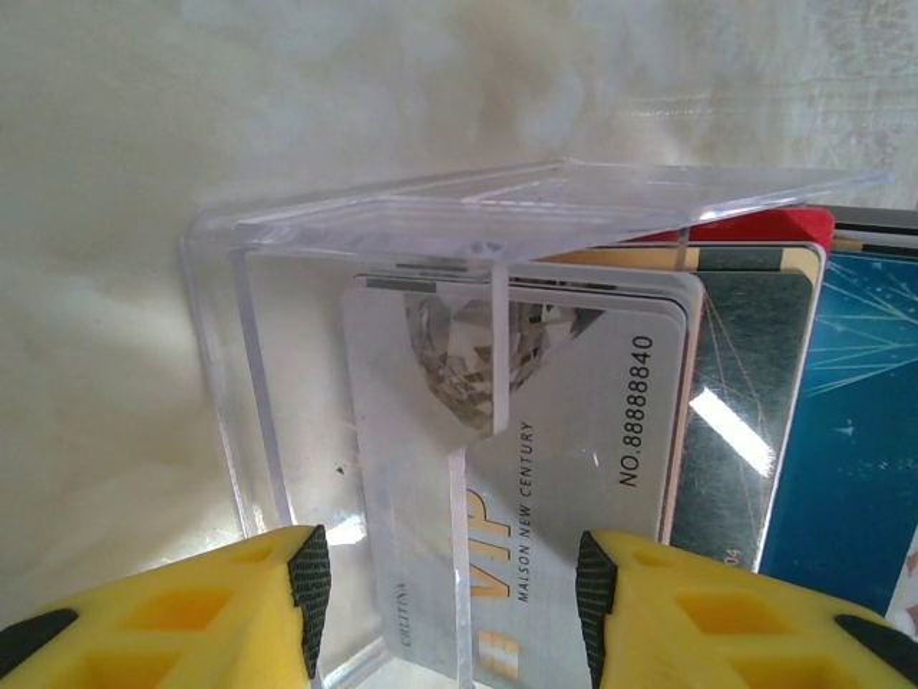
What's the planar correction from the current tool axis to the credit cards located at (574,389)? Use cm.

1.8 cm right, 2.9 cm up.

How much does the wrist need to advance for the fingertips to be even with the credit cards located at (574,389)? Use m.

0.005 m.

